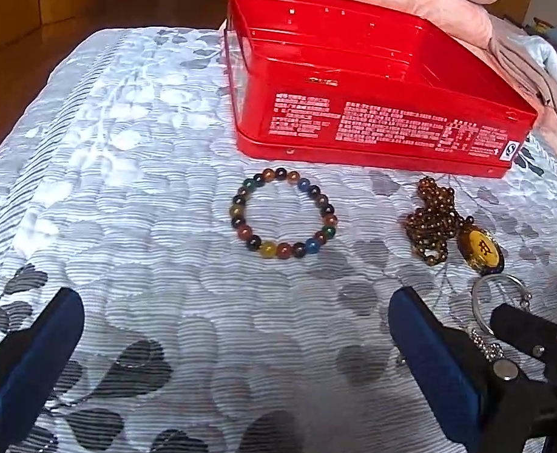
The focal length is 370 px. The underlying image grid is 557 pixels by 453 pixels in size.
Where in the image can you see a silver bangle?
(498,298)

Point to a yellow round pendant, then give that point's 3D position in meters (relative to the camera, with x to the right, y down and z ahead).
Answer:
(482, 250), at (0.132, 0.018, 0.217)

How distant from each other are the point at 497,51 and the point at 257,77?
98.9 cm

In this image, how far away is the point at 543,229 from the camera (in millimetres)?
259

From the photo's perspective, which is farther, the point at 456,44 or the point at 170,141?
the point at 456,44

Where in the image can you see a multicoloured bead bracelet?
(283, 212)

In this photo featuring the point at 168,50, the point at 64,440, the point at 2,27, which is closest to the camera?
the point at 64,440

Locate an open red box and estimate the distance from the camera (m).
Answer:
[362, 82], 0.207 m

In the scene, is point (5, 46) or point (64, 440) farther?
point (5, 46)

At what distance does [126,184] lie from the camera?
201 millimetres

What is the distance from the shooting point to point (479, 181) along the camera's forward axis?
0.931 ft

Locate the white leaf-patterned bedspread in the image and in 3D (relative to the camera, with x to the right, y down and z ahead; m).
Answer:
(137, 180), at (-0.082, -0.026, 0.205)

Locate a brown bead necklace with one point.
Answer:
[434,219]

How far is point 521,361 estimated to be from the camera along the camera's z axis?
171 mm

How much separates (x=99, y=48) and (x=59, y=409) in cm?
33.8

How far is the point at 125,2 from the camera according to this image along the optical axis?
72.46 inches

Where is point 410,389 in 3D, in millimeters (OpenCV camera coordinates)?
(62, 75, 153)

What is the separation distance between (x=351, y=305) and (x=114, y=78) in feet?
0.85

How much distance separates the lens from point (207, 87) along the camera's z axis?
296 millimetres

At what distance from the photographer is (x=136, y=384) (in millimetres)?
130

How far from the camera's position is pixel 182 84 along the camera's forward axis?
0.953ft

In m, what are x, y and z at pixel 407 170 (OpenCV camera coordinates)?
(0.098, -0.040, 0.268)

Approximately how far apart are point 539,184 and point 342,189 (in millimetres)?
233
